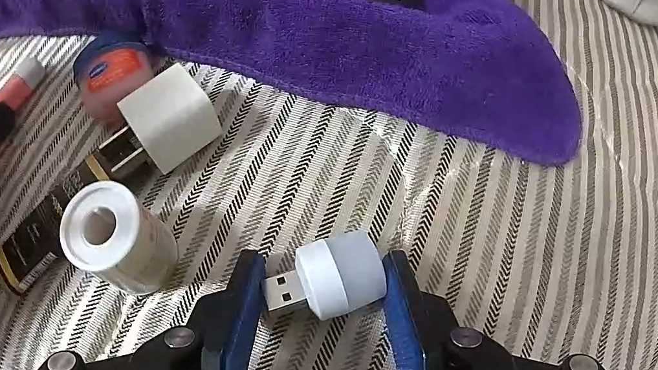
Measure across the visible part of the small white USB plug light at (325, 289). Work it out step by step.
Actual span: about 2.2 cm
Edge pixels: (312, 243), (334, 317)
Apparent span = sqrt((334 - 312)^2 + (317 - 243)^2) = 77 px
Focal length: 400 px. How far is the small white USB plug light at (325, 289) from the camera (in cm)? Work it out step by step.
Distance = focal length * actual span / apparent span = 400 * 2.2 / 77 = 11.4 cm
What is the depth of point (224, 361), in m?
0.072
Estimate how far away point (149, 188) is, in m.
0.140
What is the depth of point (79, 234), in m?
0.101
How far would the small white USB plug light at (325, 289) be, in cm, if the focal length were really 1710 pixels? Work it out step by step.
Distance = focal length * actual span / apparent span = 1710 * 2.2 / 77 = 48.9 cm
